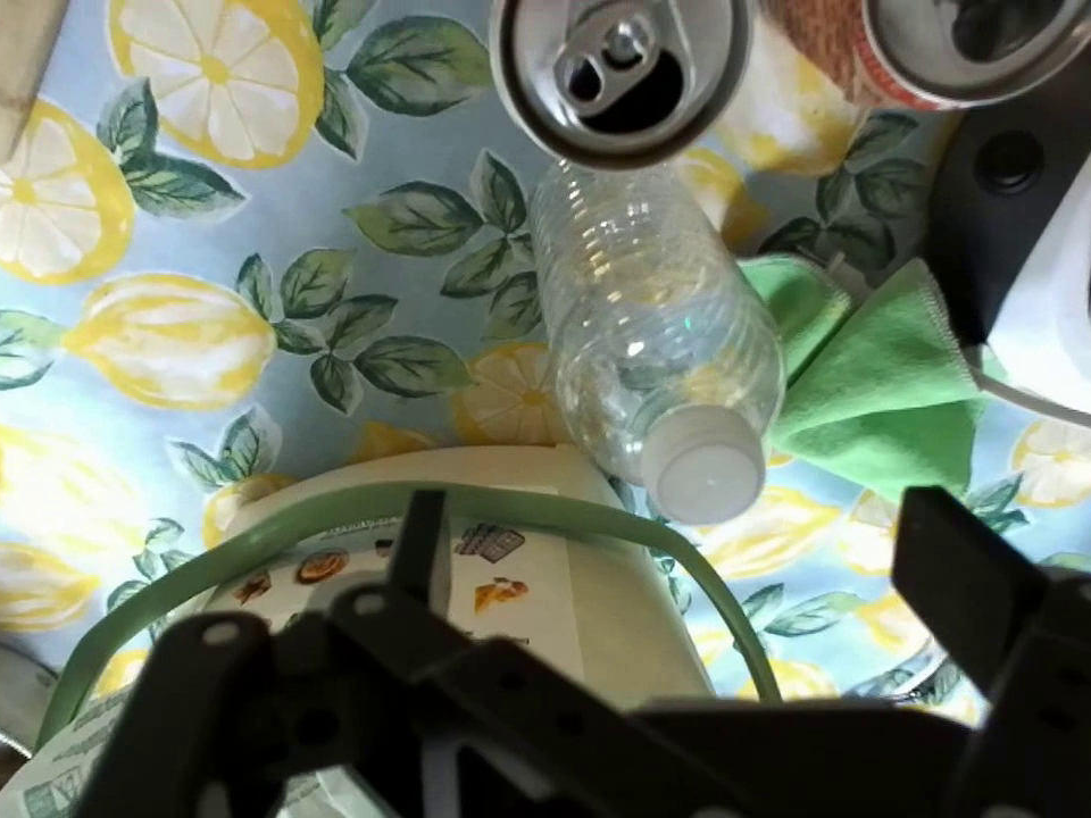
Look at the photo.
Width of the white cap at [700, 447] please. Answer in cm. Just the number. 2.8
The silver can at [619, 69] is how far from the white cap at [700, 447], in cm? Just the number. 8.3
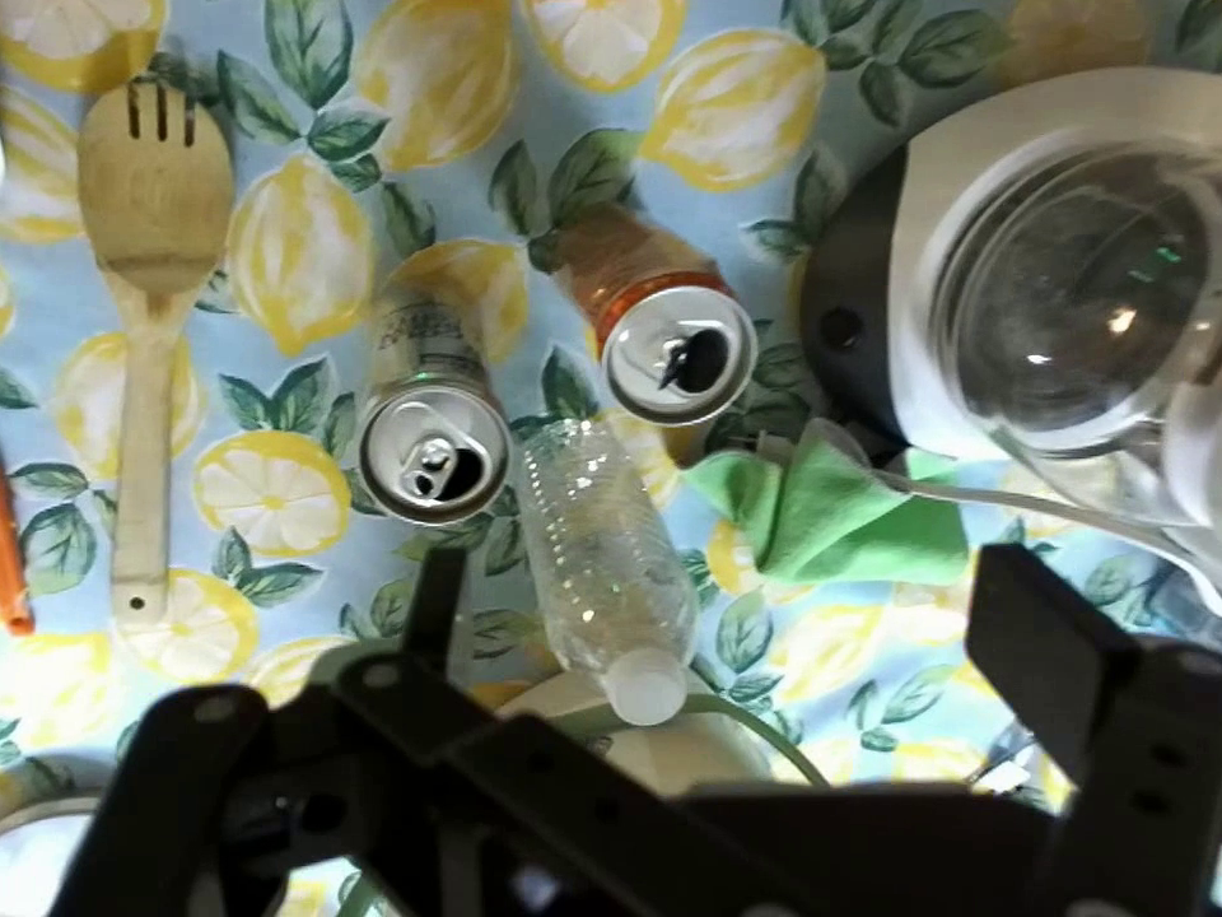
Width of the silver can at [434, 443] please. Answer in cm. Just the number. 4.6
The green cloth at [835, 530] is how far from the spatula at [157, 173], in cm? Just the number. 36.7
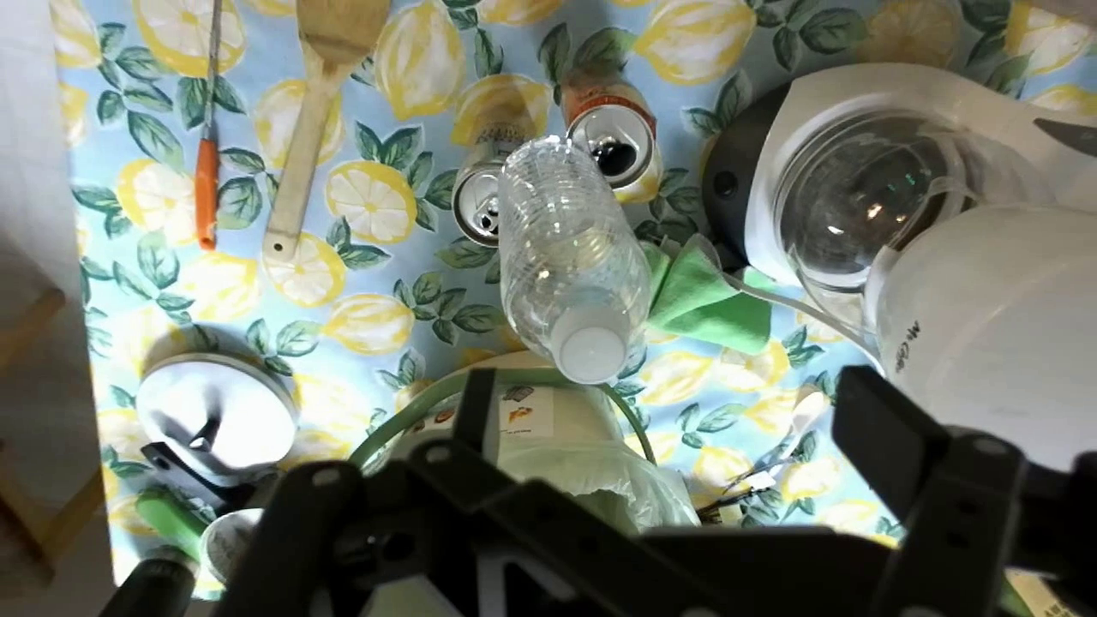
The bottle at [577, 277] is how far from the white cap at [588, 339], in cm? Just the number. 3.1
